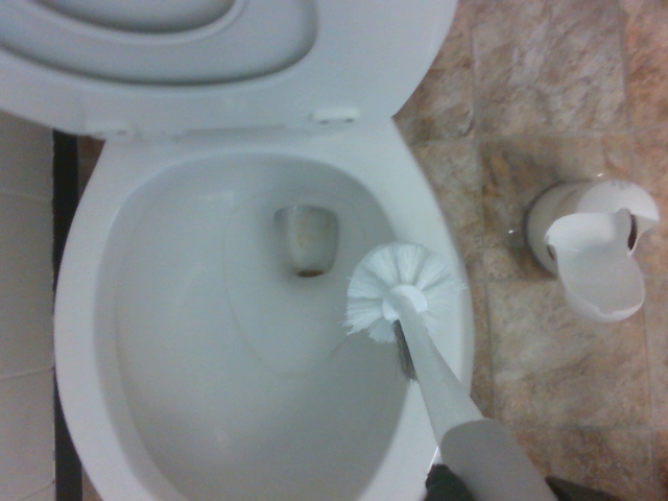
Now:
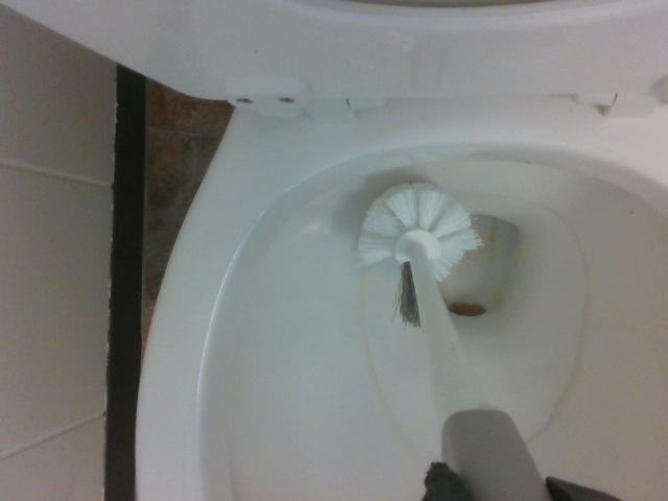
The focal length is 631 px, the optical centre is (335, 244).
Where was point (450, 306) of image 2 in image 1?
[298, 272]
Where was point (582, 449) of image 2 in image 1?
[361, 351]
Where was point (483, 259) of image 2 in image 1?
[321, 238]
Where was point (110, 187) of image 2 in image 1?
[50, 202]
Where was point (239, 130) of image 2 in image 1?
[107, 152]
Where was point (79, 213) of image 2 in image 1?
[25, 221]
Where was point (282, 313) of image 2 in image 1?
[153, 270]
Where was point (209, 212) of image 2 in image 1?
[91, 202]
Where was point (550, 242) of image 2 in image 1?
[349, 220]
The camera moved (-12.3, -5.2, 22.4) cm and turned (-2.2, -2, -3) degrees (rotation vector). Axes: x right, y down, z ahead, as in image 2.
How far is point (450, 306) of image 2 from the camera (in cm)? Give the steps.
In image 1: (298, 272)
Lens distortion: small
With the camera's turn undone = (298, 272) rotated by (2.2, 2, 3) degrees = (319, 246)
Disparity in x = 319 - 450 = -131 px
Pixels from centre = 319 - 335 = -16 px
Depth = (focal length × move right - pixels from centre × move ahead) / disparity = (631 × (-12.3) - (-16) × 22.4) / (-131) = (-7761.3 - (-358.4)) / (-131) = -7402.9 / (-131) = 56.5 cm
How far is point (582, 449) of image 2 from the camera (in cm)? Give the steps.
In image 1: (361, 351)
Lens distortion: small
With the camera's turn undone = (361, 351) rotated by (2.2, 2, 3) degrees = (378, 328)
Disparity in x = 378 - 582 = -204 px
Pixels from centre = 378 - 335 = 43 px
Depth = (focal length × move right - pixels from centre × move ahead) / disparity = (631 × (-12.3) - 43 × 22.4) / (-204) = (-7761.3 - 963.2) / (-204) = -8724.5 / (-204) = 42.8 cm
